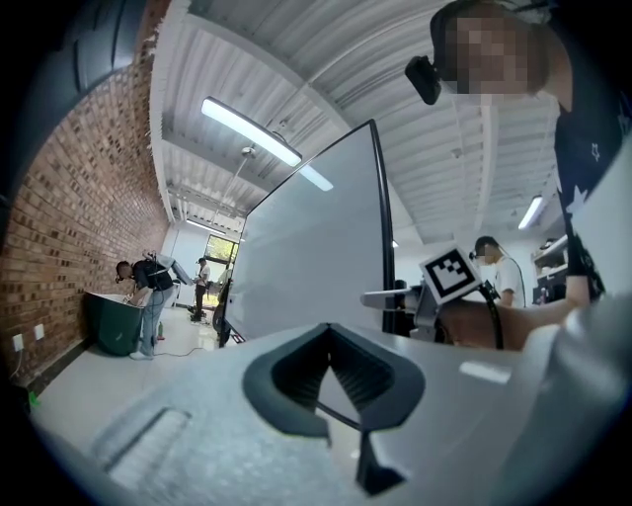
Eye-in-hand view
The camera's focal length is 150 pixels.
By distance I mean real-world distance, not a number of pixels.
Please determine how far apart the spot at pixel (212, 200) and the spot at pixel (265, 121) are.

About 218 cm

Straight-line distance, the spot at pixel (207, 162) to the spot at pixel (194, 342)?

About 264 cm

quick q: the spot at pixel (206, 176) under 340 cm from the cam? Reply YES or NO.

YES

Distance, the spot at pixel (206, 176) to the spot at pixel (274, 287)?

About 276 cm

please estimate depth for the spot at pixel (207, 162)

About 158 cm

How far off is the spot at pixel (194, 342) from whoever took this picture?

About 167 cm

